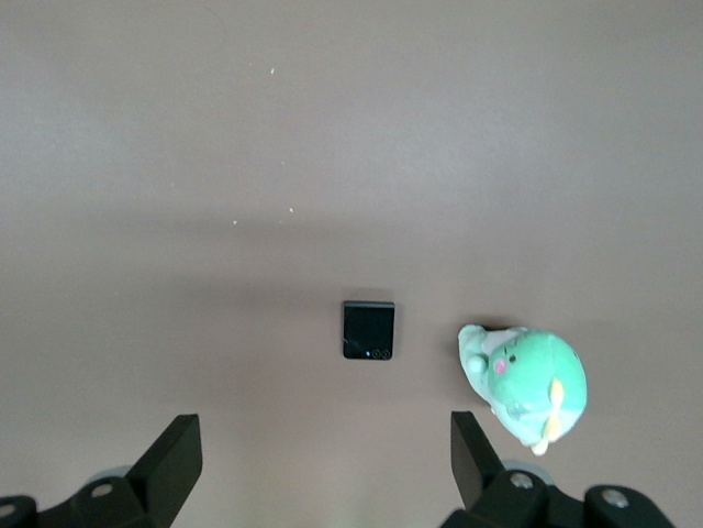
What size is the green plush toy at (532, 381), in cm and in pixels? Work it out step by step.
True span ≈ 14.6 cm
Edge pixels: (489, 331), (572, 426)
Span in the image = √((572 - 489)² + (426 - 331)²) = 126 px
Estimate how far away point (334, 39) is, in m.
0.537
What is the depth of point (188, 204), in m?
0.585
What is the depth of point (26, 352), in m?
0.636
